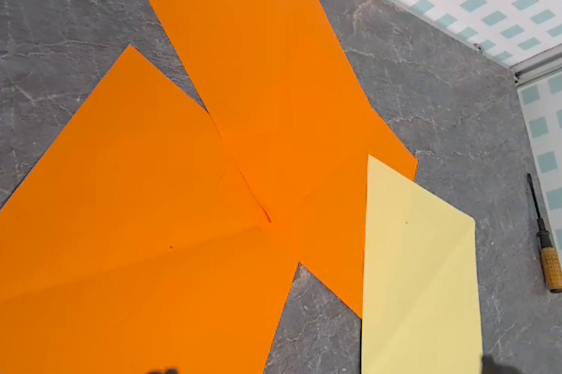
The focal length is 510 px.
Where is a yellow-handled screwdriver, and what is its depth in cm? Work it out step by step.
Pixel: (553, 272)
Edges: (537, 194), (556, 293)
Apparent size = √((556 − 537)² + (293 − 194)²) = 101 px
Real size ≈ 13.7 cm
Distance = focal length × real size ÷ apparent size = 510 × 13.7 ÷ 101 = 69.2 cm
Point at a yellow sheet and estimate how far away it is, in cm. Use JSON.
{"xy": [420, 288], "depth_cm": 50.0}
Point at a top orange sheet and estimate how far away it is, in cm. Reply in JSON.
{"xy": [257, 46], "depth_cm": 44.4}
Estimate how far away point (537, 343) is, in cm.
62.7
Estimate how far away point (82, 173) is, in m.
0.304
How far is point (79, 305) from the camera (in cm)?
28.1
